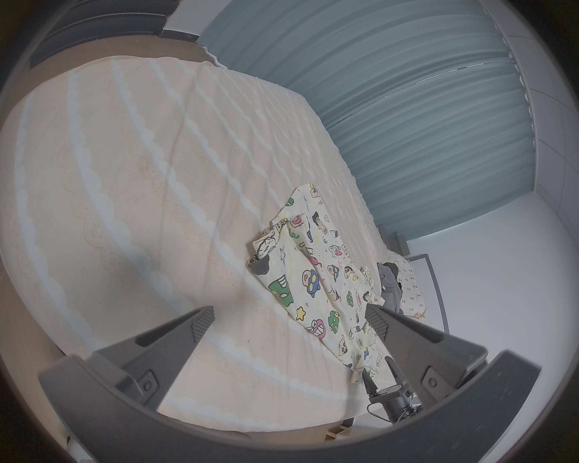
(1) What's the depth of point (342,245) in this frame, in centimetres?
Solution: I'd say 46.0 cm.
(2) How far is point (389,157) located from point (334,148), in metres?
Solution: Just about 0.644 m.
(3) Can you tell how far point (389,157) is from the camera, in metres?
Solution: About 1.226 m.
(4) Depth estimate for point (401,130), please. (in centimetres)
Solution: Approximately 103.3 cm.
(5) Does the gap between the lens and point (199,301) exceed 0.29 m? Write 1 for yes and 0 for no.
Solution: 0
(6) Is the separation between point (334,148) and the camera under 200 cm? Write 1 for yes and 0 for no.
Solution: 1
